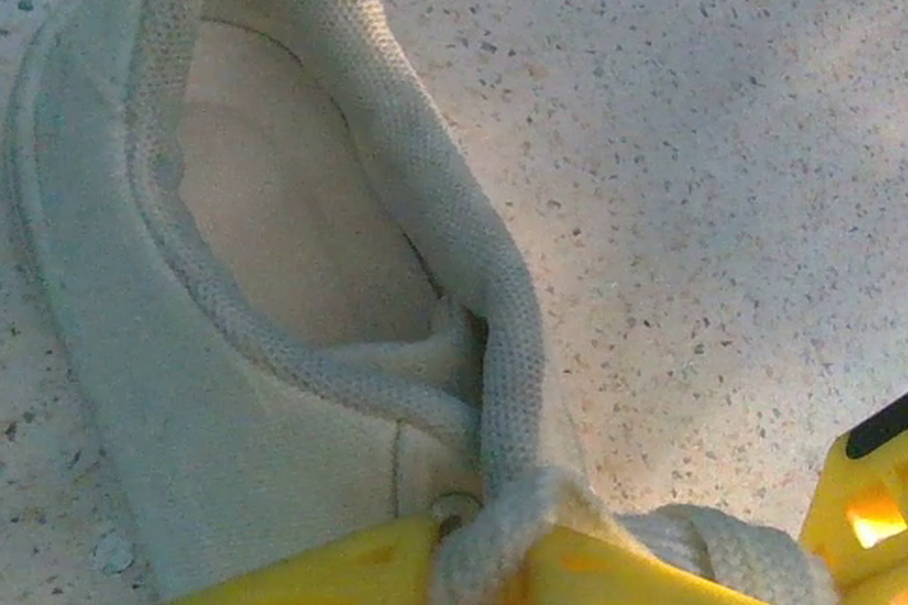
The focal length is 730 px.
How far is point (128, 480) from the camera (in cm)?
11.5
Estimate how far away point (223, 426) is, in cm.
9.9
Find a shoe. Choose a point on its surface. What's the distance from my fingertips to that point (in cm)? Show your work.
Where the fingertips would meet: pixel (477, 560), depth ≈ 9.3 cm
Shoe: pixel (283, 274), depth ≈ 16.9 cm
Forward = object depth - fingertip depth = 16.9 - 9.3 = 7.6 cm
Right of the fingertips ≈ -4.4 cm
Down from the fingertips ≈ -3.9 cm
Distance = √(forward² + right² + down²) = √(7.6² + (-4.4)² + (-3.9)²) = 9.6 cm
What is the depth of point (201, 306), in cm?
9.6
